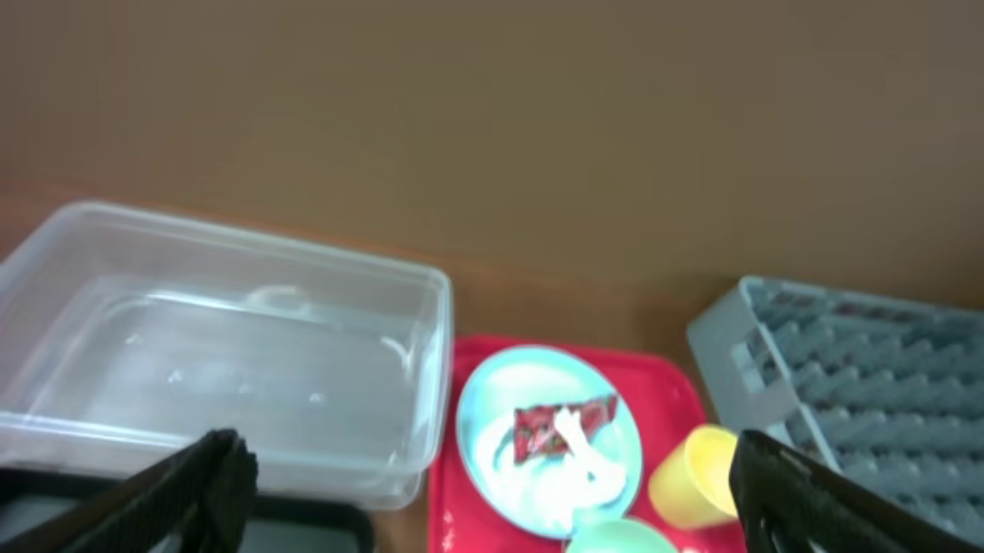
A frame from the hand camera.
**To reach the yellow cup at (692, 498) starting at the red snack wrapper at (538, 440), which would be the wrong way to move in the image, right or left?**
left

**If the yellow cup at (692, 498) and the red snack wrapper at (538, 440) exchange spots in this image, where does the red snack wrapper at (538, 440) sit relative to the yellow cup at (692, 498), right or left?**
right

